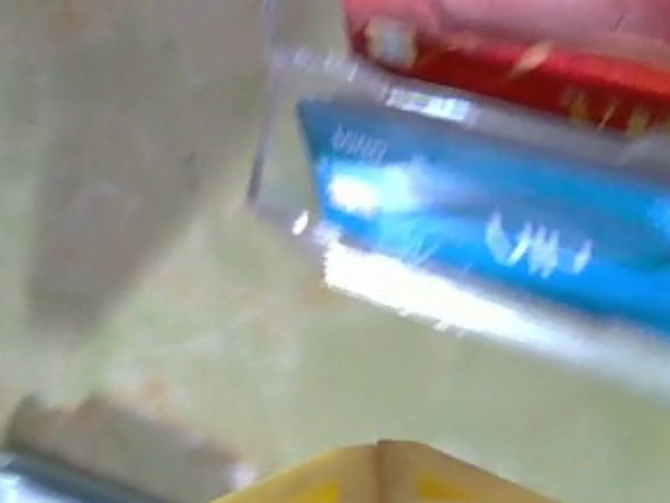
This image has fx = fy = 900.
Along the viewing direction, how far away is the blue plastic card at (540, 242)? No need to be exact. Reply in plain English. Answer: The blue plastic card at (540, 242) appears at a camera distance of 18 cm.
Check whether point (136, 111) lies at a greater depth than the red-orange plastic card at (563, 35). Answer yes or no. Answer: Yes
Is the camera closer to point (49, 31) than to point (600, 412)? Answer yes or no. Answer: No
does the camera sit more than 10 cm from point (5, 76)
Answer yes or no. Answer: Yes
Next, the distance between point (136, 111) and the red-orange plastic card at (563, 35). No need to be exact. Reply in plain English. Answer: The distance separating point (136, 111) and the red-orange plastic card at (563, 35) is roughly 15 cm.
